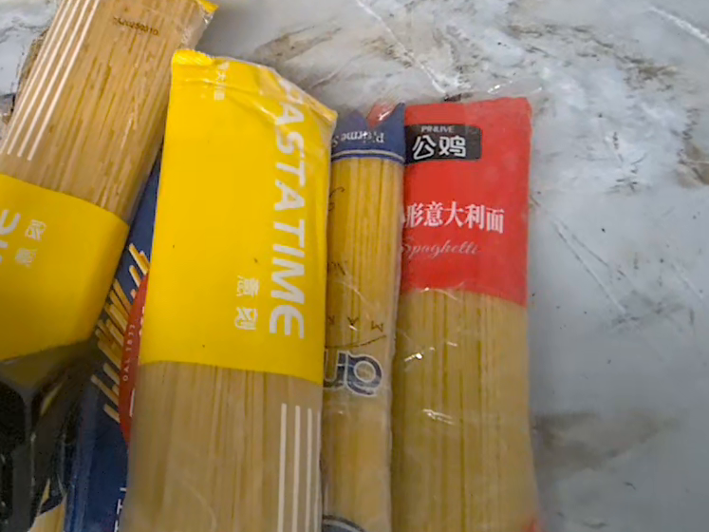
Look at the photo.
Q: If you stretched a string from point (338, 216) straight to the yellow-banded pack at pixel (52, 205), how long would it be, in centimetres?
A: 13.8 centimetres
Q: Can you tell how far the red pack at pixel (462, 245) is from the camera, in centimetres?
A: 32.6 centimetres
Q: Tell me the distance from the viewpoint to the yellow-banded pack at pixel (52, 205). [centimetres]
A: 28.2 centimetres
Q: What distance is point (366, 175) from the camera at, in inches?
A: 12.9 inches
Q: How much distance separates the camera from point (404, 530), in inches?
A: 11.3 inches
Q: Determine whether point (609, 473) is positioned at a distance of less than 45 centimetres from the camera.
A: Yes
